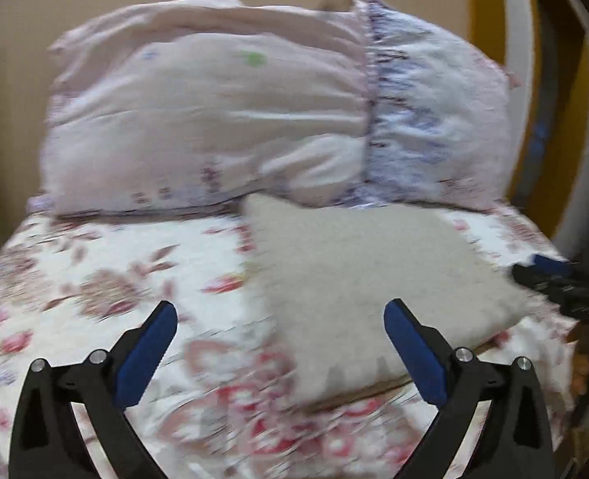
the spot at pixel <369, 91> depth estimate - 13.9 inches
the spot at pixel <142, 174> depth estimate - 10.5 inches
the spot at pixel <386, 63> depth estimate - 13.3 inches
